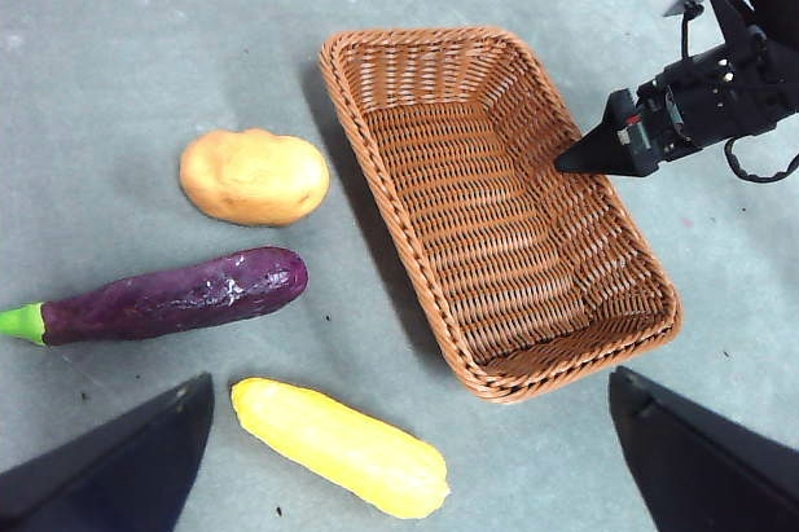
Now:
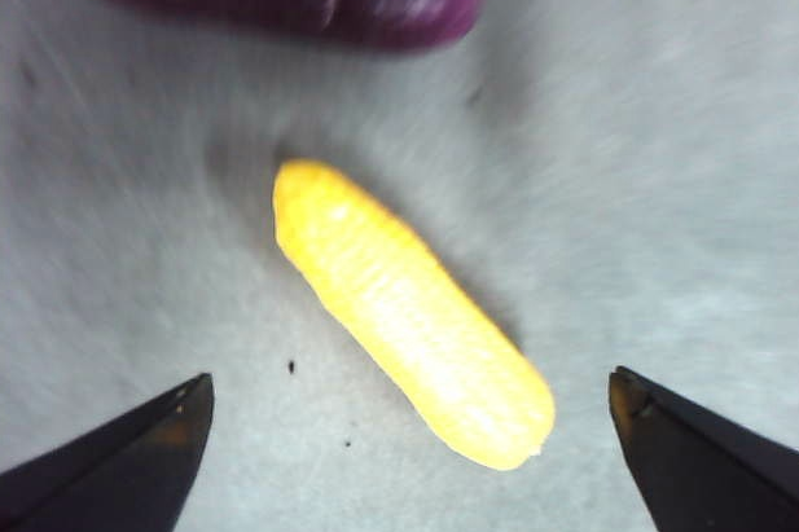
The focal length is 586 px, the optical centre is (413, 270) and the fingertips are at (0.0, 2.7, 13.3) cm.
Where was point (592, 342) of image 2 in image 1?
[464, 425]
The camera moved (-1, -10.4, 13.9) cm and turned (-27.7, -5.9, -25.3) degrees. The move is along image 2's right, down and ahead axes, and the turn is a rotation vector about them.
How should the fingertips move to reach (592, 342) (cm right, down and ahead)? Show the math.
In image 1: (464, 425)
Lens distortion: small
Corrected for the turn = (464, 425) rotated by (27.7, 5.9, 25.3) degrees = (515, 166)
Parallax in y = 166 - 342 = -176 px
Pixels from centre = 166 - 270 = -104 px
Depth = (focal length × move down - pixels from centre × move ahead) / parallax = (586 × (-10.4) - (-104) × 13.9) / (-176) = (-6094.4 - (-1445.6)) / (-176) = -4648.8 / (-176) = 26.4 cm
Right of the camera = (x - centre x) × depth / focal length = (592 - 413) × 26.4 / 586 = 8.1 cm
Down from the camera = (y - centre y) × depth / focal length = (342 - 270) × 26.4 / 586 = 3.2 cm
From the fingertips = (right, down, depth) - fingertips = (8.1, 3.2, 26.4) - (0.0, 2.7, 13.3) = (8.1, 0.5, 13.1) cm
If I closed now, would that point be between the fingertips? no
